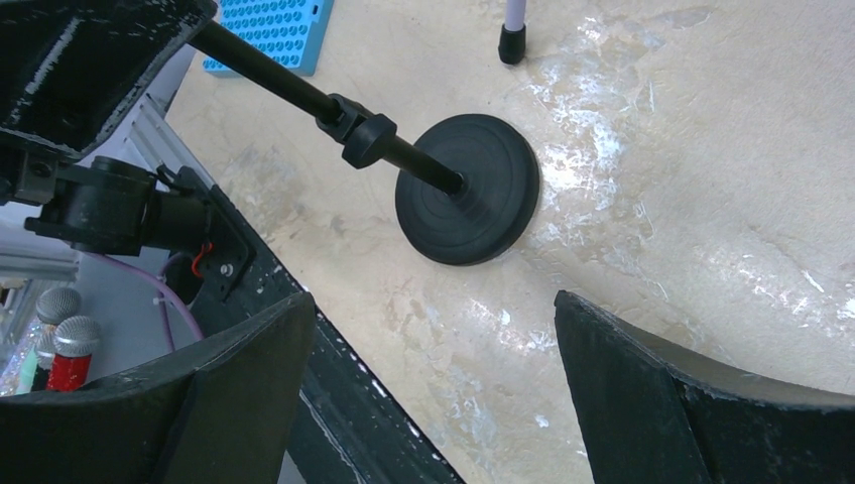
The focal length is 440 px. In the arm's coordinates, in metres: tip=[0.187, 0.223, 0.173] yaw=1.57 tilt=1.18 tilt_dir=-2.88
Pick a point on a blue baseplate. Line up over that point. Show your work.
Blue baseplate: pixel (280, 25)
Spot straight below the gripper: (567, 349)
Error right in the picture: about -0.260 m
Error up in the picture: about 0.346 m
Picture right, in the arm's axes = (cos(yaw), sin(yaw)) = (cos(1.57), sin(1.57)) = (0.001, 1.000)
Picture up, in the arm's axes = (-sin(yaw), cos(yaw)) = (-1.000, 0.001)
Move = error right * picture right + error up * picture up = -0.260 * (0.001, 1.000) + 0.346 * (-1.000, 0.001) = (-0.346, -0.260) m
Target = tip + move = (0.187, 0.223) + (-0.346, -0.260) = (-0.159, -0.037) m
Length of the move = sqrt((-0.346)^2 + (-0.260)^2) = 0.433 m
Lined up before moving (within 0.02 m)? 0.433 >= 0.02, so no
